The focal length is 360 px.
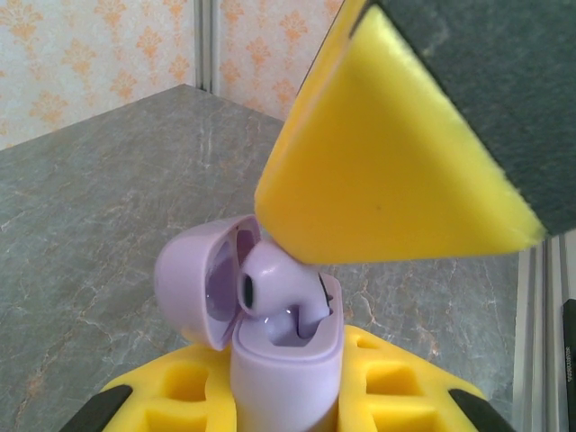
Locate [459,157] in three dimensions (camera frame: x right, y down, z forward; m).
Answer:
(0.020, -0.007, 0.040)

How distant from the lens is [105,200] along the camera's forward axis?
0.458m

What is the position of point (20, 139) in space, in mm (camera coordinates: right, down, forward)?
(-399, -116, 530)

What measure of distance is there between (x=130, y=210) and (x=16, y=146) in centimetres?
23.6

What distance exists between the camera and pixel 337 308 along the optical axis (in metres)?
0.074

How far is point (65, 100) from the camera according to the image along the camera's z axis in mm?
566

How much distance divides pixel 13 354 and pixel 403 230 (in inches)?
14.50

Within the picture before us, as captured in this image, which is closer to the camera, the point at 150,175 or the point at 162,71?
the point at 150,175

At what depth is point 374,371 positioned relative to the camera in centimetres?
6.9

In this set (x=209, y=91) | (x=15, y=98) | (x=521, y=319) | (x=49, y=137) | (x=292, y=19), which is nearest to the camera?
(x=521, y=319)

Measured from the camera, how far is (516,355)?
0.365 metres

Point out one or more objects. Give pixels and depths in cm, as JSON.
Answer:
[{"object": "pale lavender charging case", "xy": [288, 364], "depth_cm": 5.5}, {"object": "lavender earbud", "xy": [271, 286], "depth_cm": 6.3}]

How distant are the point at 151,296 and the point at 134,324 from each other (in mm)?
34

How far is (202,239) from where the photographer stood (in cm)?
6.4

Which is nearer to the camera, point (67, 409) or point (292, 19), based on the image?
point (67, 409)

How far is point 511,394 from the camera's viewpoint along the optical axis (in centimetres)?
33.1

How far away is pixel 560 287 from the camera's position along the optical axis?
0.451 meters

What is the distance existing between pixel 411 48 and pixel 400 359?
58mm
